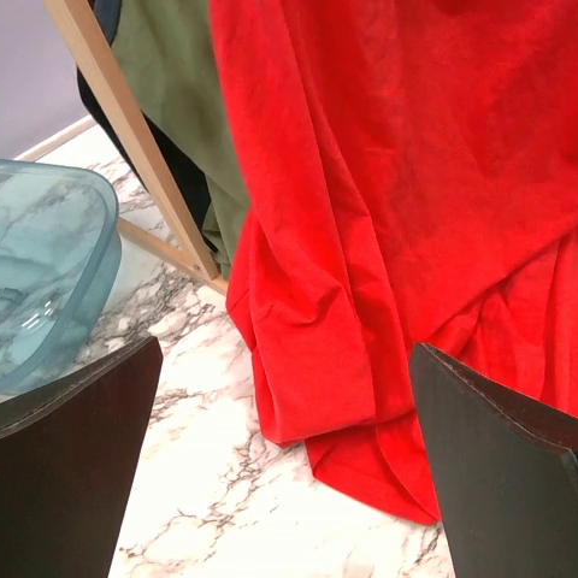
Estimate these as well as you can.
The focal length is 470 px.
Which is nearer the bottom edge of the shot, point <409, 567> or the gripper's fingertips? point <409, 567>
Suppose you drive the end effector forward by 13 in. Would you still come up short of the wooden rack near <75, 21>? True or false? false
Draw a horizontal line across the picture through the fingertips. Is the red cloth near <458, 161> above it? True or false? true
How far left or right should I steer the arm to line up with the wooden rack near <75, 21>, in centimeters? left by 10.7 cm
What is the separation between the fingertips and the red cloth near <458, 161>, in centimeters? around 27.3 cm
